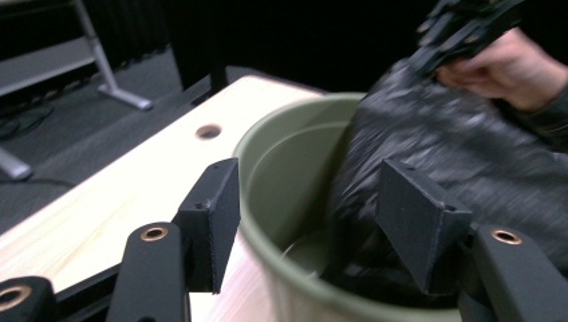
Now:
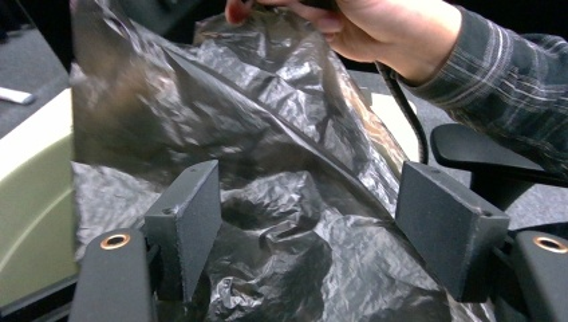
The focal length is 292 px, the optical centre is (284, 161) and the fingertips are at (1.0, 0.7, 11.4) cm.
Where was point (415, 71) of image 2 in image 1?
[529, 105]
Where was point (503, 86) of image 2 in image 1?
out of view
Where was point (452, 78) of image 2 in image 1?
[555, 112]
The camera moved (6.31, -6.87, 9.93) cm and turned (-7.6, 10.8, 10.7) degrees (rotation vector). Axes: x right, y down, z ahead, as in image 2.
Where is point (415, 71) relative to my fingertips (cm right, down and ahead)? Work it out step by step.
Same point in image 1: (529, 105)
Lens distortion: small
Without the rotation = (529, 105) rotated by (7.6, -10.8, -10.7) degrees = (439, 37)
Parallax in y = 37 − 71 = -34 px
Pixels from centre = 37 − 161 = -124 px
Depth = (focal length × move down − pixels from centre × move ahead) ÷ parallax = (292 × (-6.87) − (-124) × 9.93) ÷ (-34) = (-2006.04 − (-1231.32)) ÷ (-34) = -774.72 ÷ (-34) = 22.8 cm
Right of the camera = (x − centre x) × depth ÷ focal length = (415 − 284) × 22.8 ÷ 292 = 10.2 cm
Down from the camera = (y − centre y) × depth ÷ focal length = (71 − 161) × 22.8 ÷ 292 = -7.0 cm
Offset = (right, down, depth) − fingertips = (10.2, -7.0, 22.8) − (1.0, 0.7, 11.4) = (9.2, -7.7, 11.4) cm
Is that point where the fingertips would close? no
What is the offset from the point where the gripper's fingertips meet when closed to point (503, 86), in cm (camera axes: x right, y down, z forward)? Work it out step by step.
Same point in image 1: out of view, so can't triangulate
Depth ≈ 22.2 cm
Right of the camera ≈ 16.9 cm
Down from the camera ≈ -5.7 cm
Offset = (right, down, depth) − fingertips = (16.9, -5.7, 22.2) − (1.0, 0.7, 11.4) = (15.9, -6.4, 10.8) cm
Is that point where the fingertips would close? no
